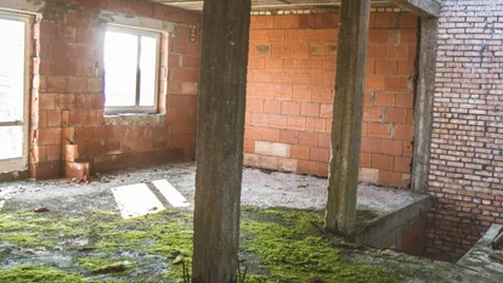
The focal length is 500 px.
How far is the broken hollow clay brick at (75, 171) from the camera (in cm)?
675.4
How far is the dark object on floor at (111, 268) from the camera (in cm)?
370.0
